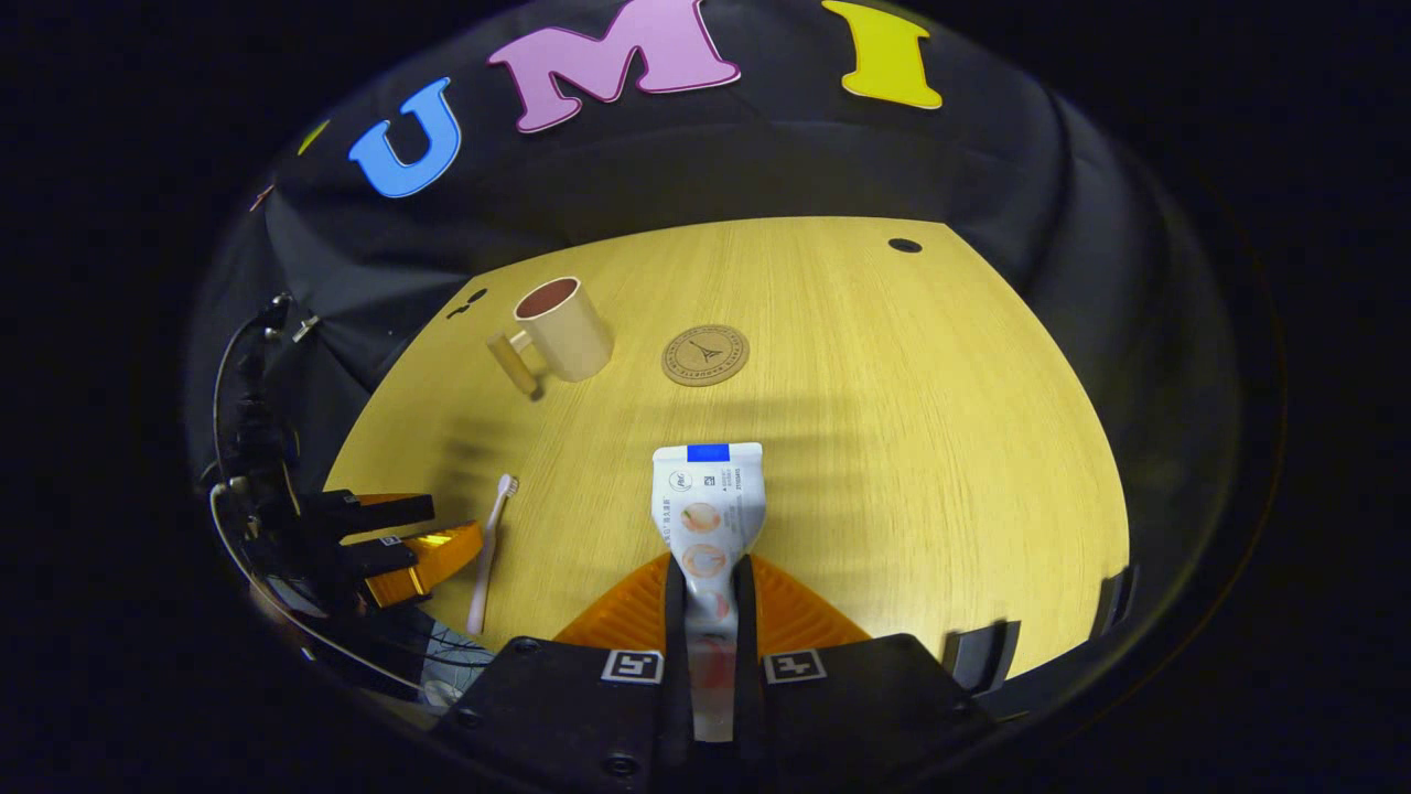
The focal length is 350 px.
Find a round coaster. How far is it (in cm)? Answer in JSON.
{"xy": [708, 354], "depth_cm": 34.9}
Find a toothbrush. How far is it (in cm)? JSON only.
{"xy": [507, 481], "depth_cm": 27.8}
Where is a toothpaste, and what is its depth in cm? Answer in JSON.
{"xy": [708, 475], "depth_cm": 13.5}
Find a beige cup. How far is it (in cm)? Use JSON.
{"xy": [556, 315], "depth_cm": 30.5}
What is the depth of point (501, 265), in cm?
68.9
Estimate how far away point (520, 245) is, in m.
0.632
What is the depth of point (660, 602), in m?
0.100
